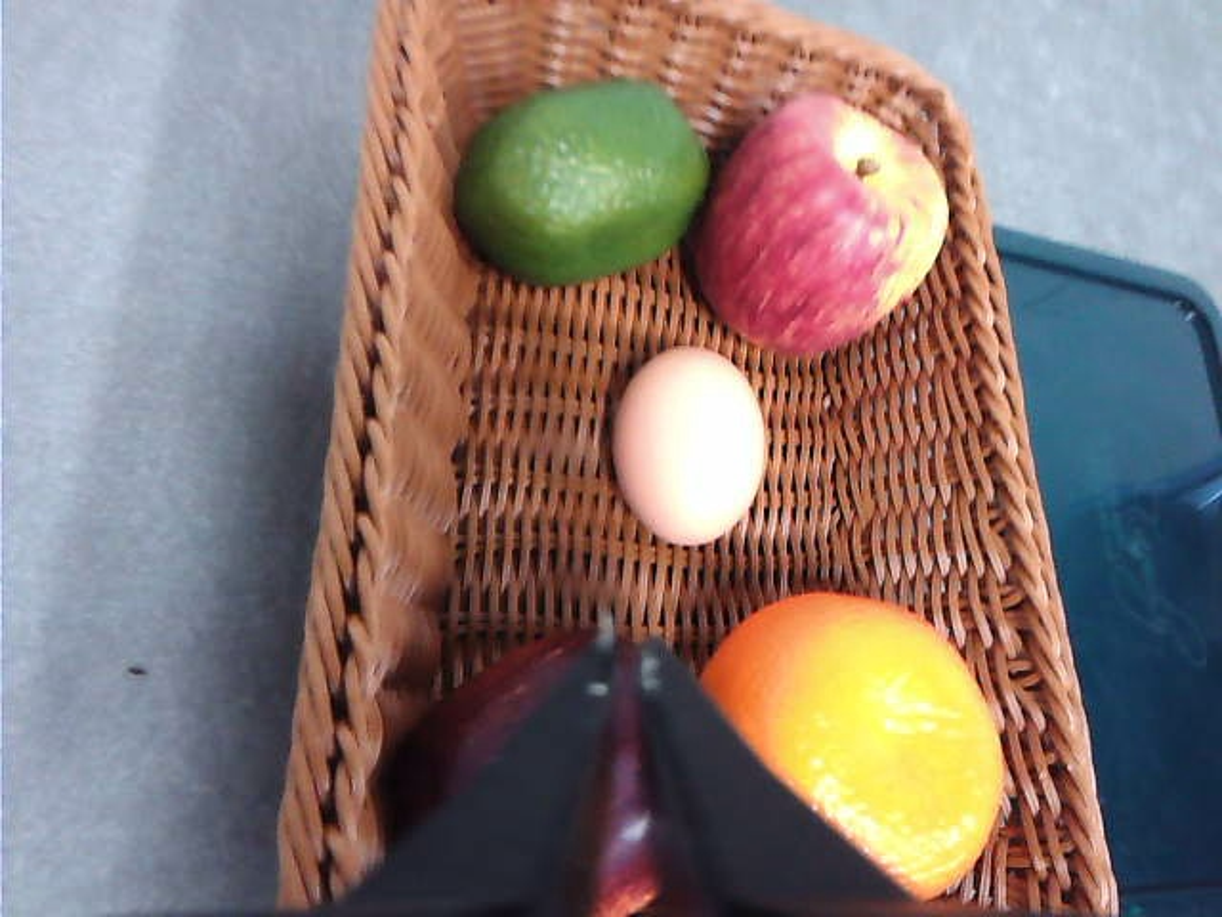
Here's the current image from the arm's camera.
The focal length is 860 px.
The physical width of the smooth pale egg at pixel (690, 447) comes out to 4.3cm.
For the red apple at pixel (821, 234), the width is 6.7cm.
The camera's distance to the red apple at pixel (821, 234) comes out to 24.4cm.
